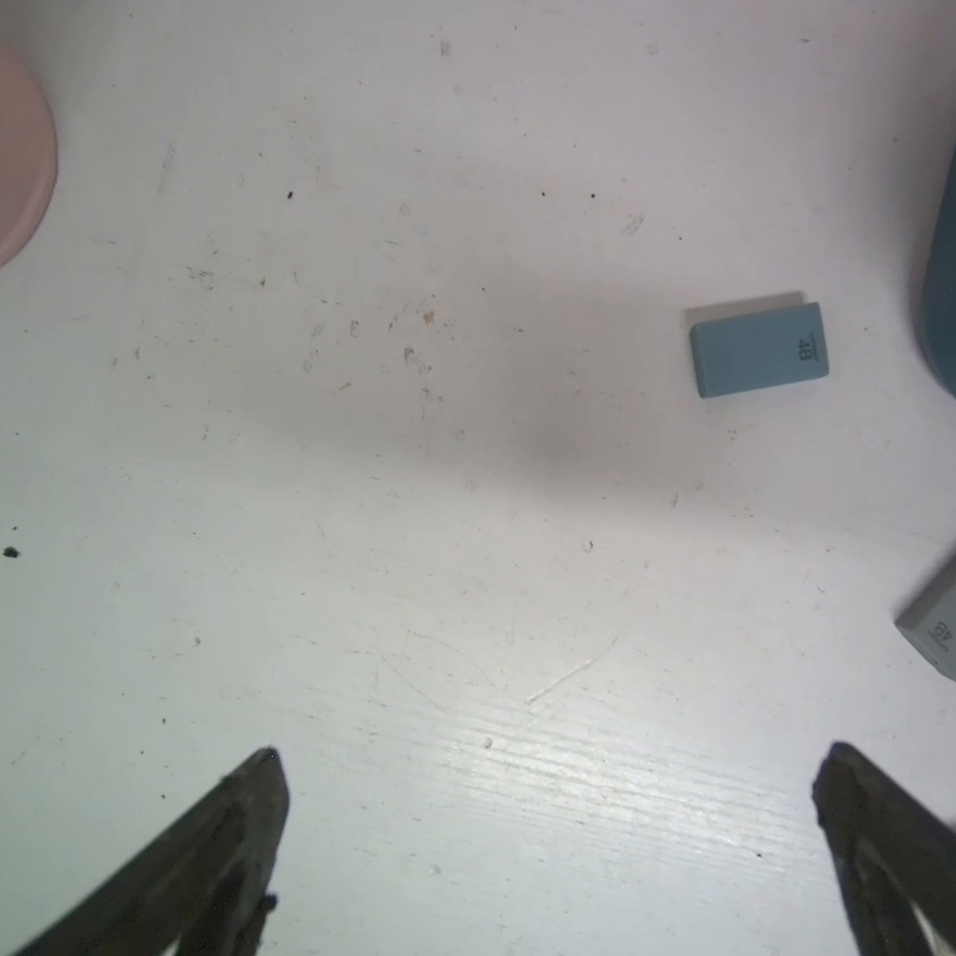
how long is the blue eraser
Answer:
Around 4.6 centimeters.
The blue eraser — how wide is it in reality?
Answer:
Around 2.4 centimeters.
How far away from the viewer does the blue eraser sit?
Answer:
Around 18.8 centimeters.
